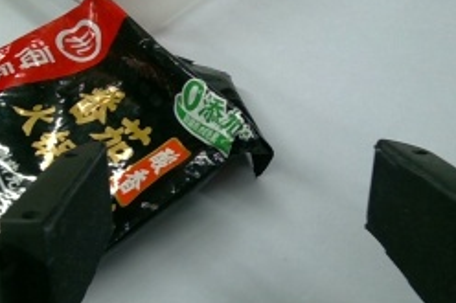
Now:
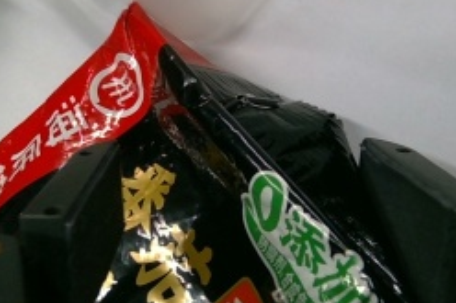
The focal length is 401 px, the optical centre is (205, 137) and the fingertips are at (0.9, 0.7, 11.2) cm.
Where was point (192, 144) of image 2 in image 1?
[139, 74]
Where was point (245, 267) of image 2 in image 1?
[173, 133]
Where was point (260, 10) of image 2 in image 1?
[179, 19]
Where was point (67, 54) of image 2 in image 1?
[8, 25]
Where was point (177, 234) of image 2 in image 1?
[126, 122]
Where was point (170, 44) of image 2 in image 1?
[131, 18]
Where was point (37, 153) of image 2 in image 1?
[11, 71]
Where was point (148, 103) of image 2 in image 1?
[103, 54]
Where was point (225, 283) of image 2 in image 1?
[159, 142]
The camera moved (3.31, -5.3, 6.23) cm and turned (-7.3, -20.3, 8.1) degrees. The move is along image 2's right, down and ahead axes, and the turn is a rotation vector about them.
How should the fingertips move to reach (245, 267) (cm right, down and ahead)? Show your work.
Same point in image 1: (173, 133)
Lens distortion: small
Corrected for the turn = (173, 133) rotated by (7.3, 20.3, -8.1) degrees = (314, 74)
Disparity in y = 74 - 267 = -193 px
Pixels from centre = 74 - 137 = -63 px
Depth = (focal length · move down - pixels from centre · move ahead) / disparity = (401 · (-5.3) - (-63) · 6.23) / (-193) = (-2125.3 - (-392.49)) / (-193) = -1732.81 / (-193) = 9.0 cm
Right of the camera = (x - centre x) · depth / focal length = (245 - 205) · 9.0 / 401 = 0.9 cm
Down from the camera = (y - centre y) · depth / focal length = (267 - 137) · 9.0 / 401 = 2.9 cm
From the fingertips = (right, down, depth) - fingertips = (0.9, 2.9, 9.0) - (0.9, 0.7, 11.2) = (0.0, 2.2, -2.2) cm
If I closed now, would that point be between the fingertips? maybe
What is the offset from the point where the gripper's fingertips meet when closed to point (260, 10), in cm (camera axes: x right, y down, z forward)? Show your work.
Same point in image 1: (179, 19)
Lens distortion: small
Corrected for the turn = (179, 19) rotated by (7.3, 20.3, -8.1) degrees = (304, -50)
Disparity in y = -50 - 10 = -60 px
Pixels from centre = -50 - 137 = -187 px
Depth = (focal length · move down - pixels from centre · move ahead) / disparity = (401 · (-5.3) - (-187) · 6.23) / (-60) = (-2125.3 - (-1165.01)) / (-60) = -960.29 / (-60) = 16.0 cm
Right of the camera = (x - centre x) · depth / focal length = (260 - 205) · 16.0 / 401 = 2.2 cm
Down from the camera = (y - centre y) · depth / focal length = (10 - 137) · 16.0 / 401 = -5.1 cm
From the fingertips = (right, down, depth) - fingertips = (2.2, -5.1, 16.0) - (0.9, 0.7, 11.2) = (1.3, -5.8, 4.8) cm
If I closed now, would that point be between the fingertips? no
